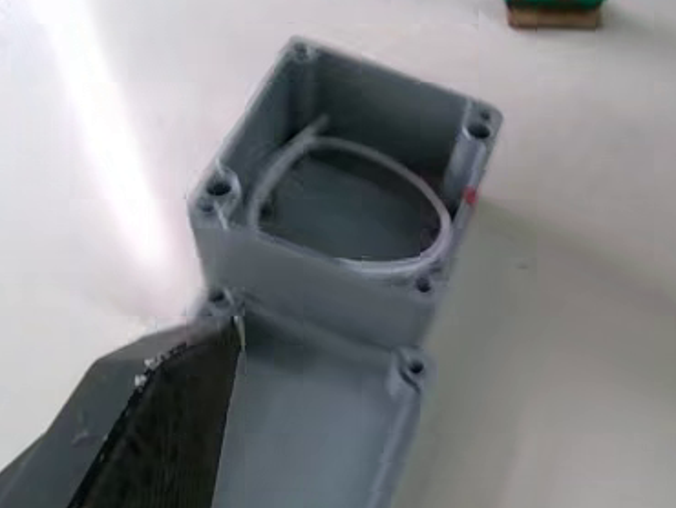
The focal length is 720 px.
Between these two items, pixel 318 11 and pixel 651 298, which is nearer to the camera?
pixel 651 298

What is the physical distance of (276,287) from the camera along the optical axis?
0.695 feet

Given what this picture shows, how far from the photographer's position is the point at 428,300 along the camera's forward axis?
193 mm

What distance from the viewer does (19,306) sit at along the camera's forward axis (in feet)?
0.750

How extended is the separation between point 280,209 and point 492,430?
100 mm

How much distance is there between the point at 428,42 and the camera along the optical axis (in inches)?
11.68

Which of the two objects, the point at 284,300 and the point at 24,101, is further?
the point at 24,101

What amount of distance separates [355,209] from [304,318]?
0.150ft

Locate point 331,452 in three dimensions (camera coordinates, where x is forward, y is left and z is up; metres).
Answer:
(0.205, 0.002, -0.057)

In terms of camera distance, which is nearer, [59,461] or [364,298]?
[59,461]

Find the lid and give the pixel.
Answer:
[306, 466]

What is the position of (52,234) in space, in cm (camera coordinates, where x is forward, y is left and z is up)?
(24.2, 9.1, 0.6)

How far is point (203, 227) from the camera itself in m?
0.203

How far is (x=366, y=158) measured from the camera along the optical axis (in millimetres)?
253

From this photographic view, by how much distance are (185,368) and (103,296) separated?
0.520ft

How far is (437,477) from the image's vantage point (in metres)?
0.203

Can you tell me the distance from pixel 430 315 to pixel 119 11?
0.610 ft

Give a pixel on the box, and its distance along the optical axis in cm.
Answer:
(348, 205), 24.5 cm

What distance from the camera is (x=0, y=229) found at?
0.796 feet
